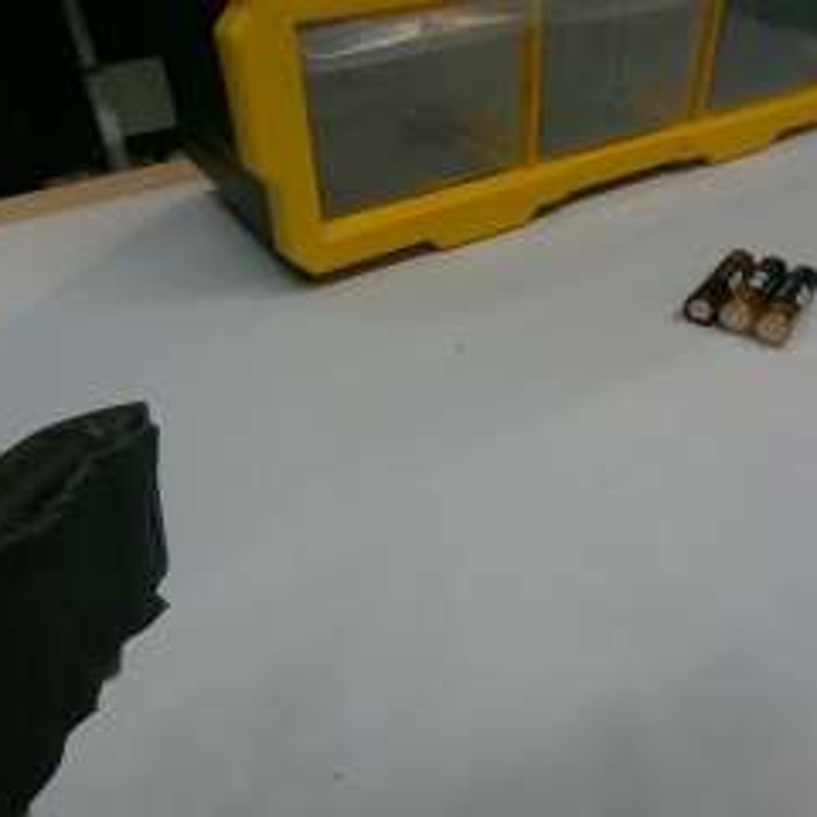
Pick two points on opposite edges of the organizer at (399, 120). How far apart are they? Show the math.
Real span ≈ 34.1 cm
Edges: (185, 137), (774, 137)
Apparent span = 774 − 185 = 589 px
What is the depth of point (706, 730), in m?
0.17
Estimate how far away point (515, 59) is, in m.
0.33
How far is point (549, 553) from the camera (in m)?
0.21
